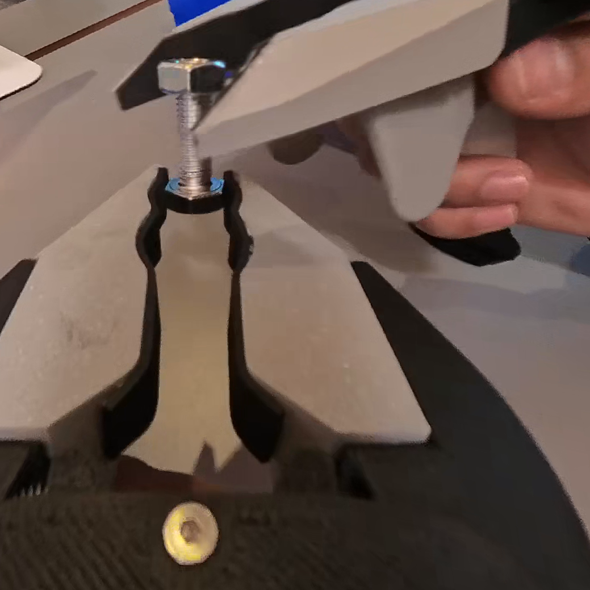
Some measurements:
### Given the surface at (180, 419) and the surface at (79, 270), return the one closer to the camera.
surface at (79, 270)

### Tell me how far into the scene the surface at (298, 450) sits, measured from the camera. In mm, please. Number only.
74

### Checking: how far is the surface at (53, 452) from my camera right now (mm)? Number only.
62

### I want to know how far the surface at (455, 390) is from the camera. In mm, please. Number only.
80

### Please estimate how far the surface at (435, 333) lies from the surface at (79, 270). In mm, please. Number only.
67

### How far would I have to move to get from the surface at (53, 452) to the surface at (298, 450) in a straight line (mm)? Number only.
35

